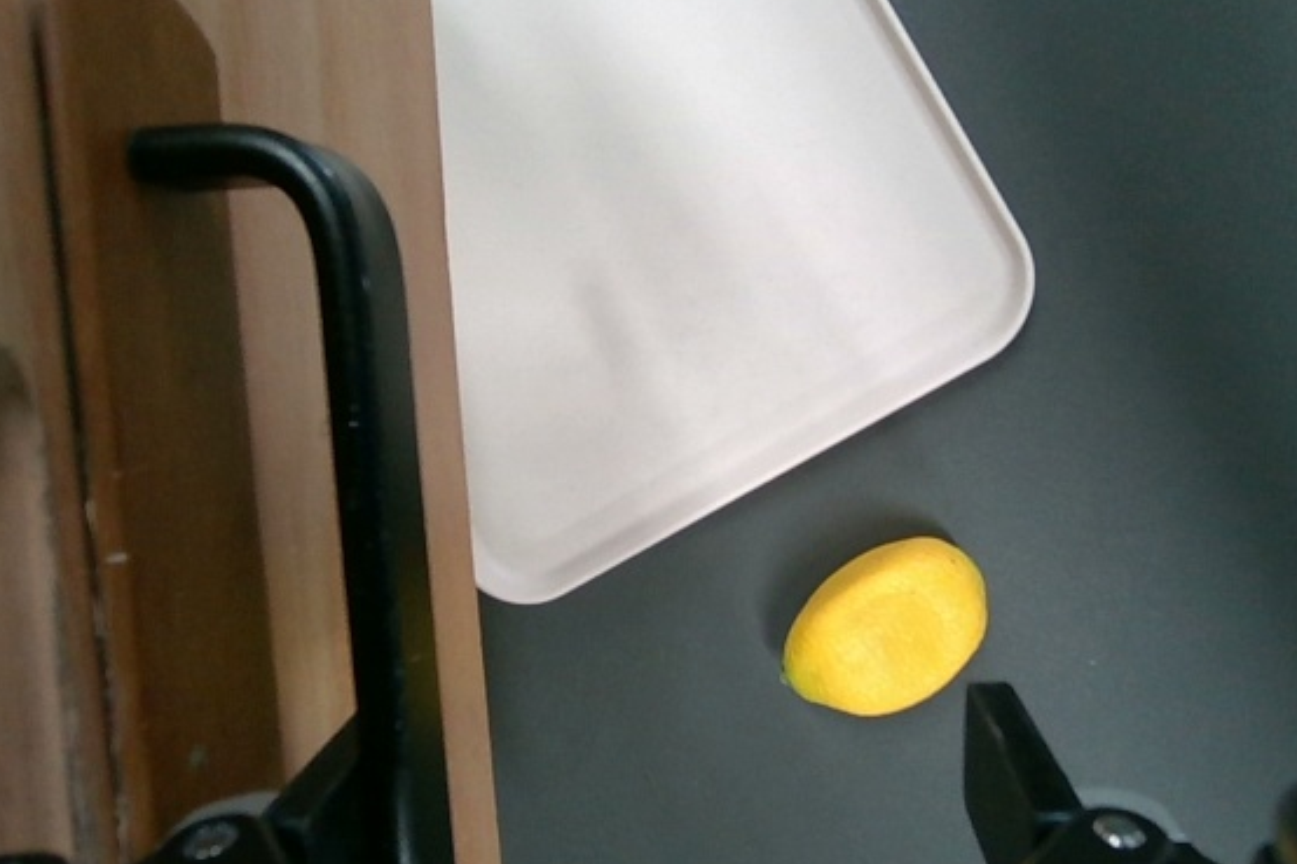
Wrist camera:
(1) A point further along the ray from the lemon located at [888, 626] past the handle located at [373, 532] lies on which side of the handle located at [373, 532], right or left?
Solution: left
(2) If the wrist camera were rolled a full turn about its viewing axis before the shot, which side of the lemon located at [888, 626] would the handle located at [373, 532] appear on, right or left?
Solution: left
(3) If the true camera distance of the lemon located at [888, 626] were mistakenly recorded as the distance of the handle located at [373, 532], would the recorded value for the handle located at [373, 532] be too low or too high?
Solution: too high
